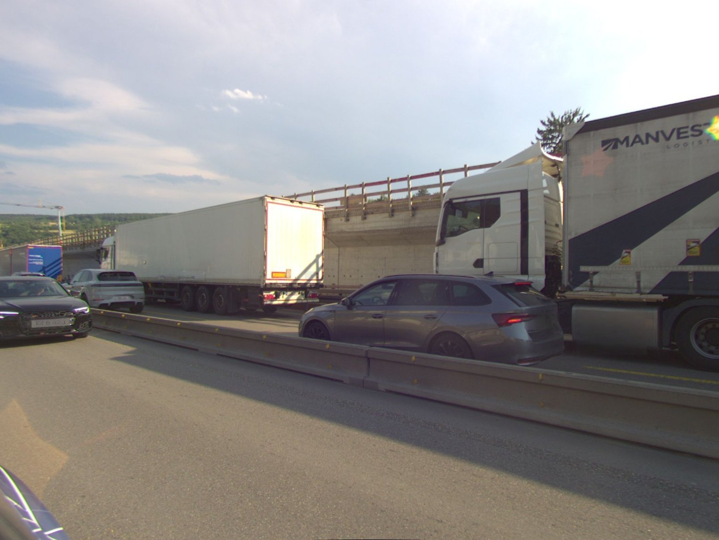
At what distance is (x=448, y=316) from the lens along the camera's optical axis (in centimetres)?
595

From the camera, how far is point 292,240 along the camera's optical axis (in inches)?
586

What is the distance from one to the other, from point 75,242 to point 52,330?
157ft

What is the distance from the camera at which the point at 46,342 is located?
10348 millimetres

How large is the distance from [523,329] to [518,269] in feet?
11.3

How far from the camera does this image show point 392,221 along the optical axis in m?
19.5

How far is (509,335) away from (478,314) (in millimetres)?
485

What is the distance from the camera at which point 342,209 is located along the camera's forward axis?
2149 centimetres

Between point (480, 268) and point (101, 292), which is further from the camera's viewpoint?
point (101, 292)

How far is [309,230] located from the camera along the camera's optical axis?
1546 centimetres

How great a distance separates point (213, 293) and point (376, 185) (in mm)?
8262

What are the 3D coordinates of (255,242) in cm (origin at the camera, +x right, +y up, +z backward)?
(-341, 86, -1484)

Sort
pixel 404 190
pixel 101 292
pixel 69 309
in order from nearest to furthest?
1. pixel 69 309
2. pixel 101 292
3. pixel 404 190

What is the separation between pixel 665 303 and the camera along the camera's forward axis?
327 inches

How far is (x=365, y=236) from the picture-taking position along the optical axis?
20.9m

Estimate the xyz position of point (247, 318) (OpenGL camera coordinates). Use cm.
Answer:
(-395, -167, -1595)

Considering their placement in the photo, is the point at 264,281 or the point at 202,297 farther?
the point at 202,297

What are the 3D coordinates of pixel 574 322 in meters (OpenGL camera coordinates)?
(2.73, -0.65, -5.61)

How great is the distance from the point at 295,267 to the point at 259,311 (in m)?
2.04

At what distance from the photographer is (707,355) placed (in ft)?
25.6

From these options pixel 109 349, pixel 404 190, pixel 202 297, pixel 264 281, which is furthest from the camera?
pixel 404 190

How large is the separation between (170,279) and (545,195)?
15935mm

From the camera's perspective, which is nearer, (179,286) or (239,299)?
(239,299)
